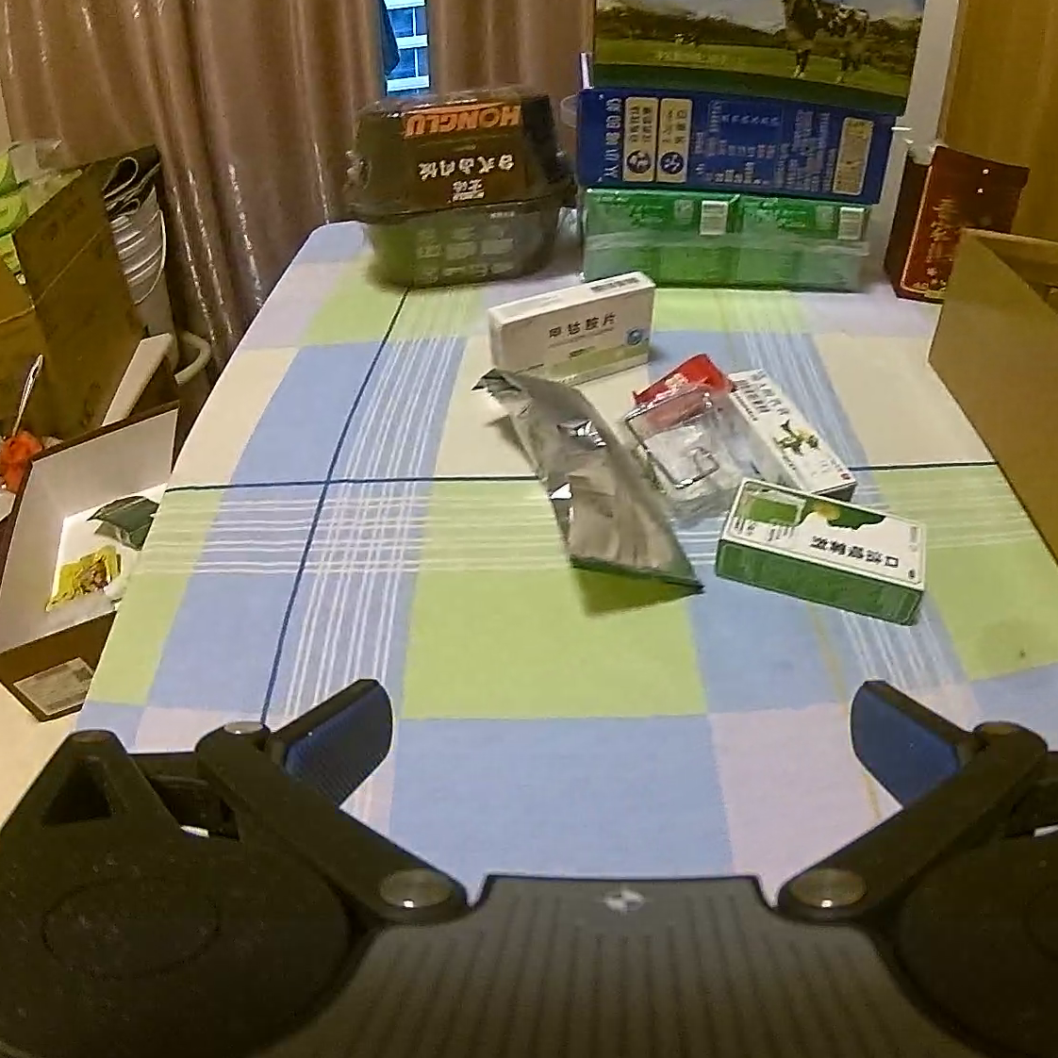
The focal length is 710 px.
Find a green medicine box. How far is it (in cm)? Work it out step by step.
Location: (821, 551)
Edge pixels: (723, 524), (925, 578)
Span in pixels = √((925 - 723)² + (578 - 524)²) = 209 px
Physical span ≈ 11.5 cm
Distance from the camera = focal length · physical span / span in pixels = 710 · 11.5 / 209 = 39.1 cm
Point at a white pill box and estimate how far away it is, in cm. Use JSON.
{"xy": [571, 337], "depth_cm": 48.2}
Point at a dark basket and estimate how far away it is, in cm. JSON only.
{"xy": [458, 190], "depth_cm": 54.1}
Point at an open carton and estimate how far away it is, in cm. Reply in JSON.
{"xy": [62, 558], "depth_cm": 68.9}
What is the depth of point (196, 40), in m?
1.053
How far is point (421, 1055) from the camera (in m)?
0.039
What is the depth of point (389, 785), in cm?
29.4
